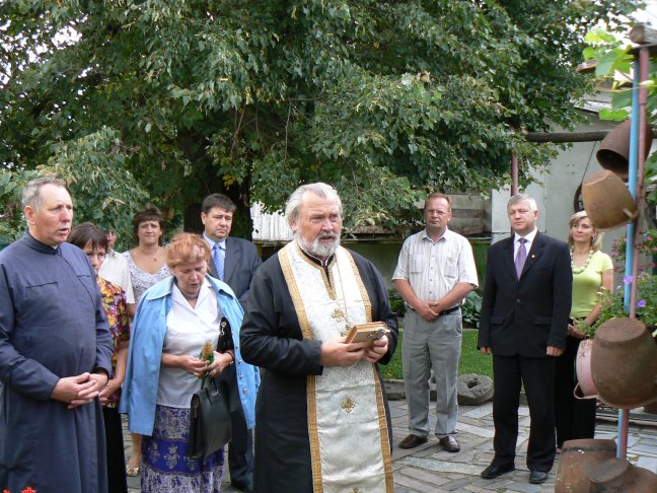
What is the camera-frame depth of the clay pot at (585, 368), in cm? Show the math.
Opposite edges: (581, 341), (587, 399)
Actual size across the line of sight ≈ 36.6 cm
Size in the image = √((587 - 581)² + (399 - 341)²) = 58 px
Focal length ≈ 790 px
Distance = focal length × actual size / size in the image = 790 × 36.6 / 58 = 498.5 cm
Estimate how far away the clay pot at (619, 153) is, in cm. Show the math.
Opposite edges: (648, 123), (610, 171)
Actual size across the line of sight ≈ 30.9 cm
Size in the image = √((648 - 610)² + (171 - 123)²) = 61 px
Distance = focal length × actual size / size in the image = 790 × 30.9 / 61 = 400.2 cm
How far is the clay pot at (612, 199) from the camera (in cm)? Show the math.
Opposite edges: (592, 173), (620, 226)
Actual size across the line of sight ≈ 28.9 cm
Size in the image = √((620 - 592)² + (226 - 173)²) = 60 px
Distance = focal length × actual size / size in the image = 790 × 28.9 / 60 = 380.5 cm
